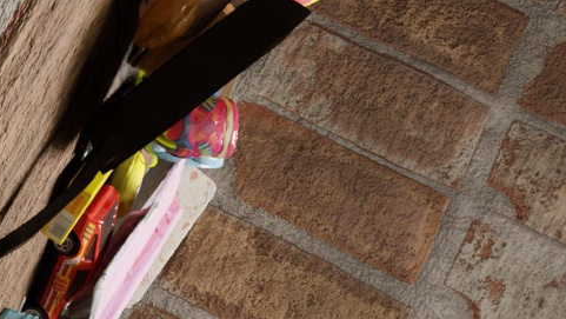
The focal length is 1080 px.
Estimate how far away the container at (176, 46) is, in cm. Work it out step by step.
Edges: (131, 65), (235, 8)
Real size ≈ 11.7 cm
Size in pixels = √((235 − 131)² + (65 − 8)²) = 119 px
Distance = focal length × real size ÷ size in pixels = 1080 × 11.7 ÷ 119 = 106.2 cm
